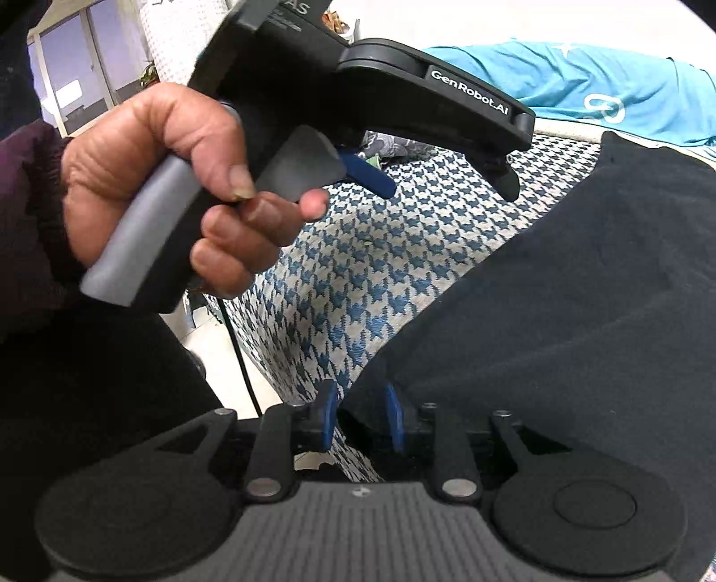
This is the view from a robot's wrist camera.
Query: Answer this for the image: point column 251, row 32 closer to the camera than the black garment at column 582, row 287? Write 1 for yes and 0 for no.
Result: 1
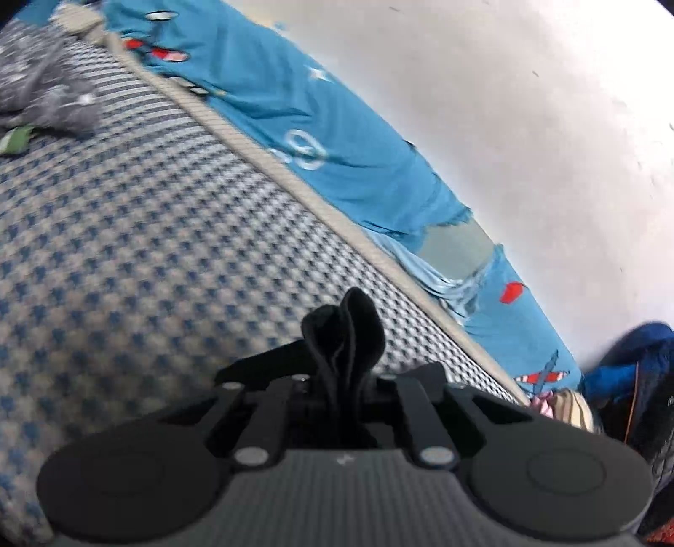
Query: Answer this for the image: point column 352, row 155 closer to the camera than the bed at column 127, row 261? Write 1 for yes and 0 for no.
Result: 0
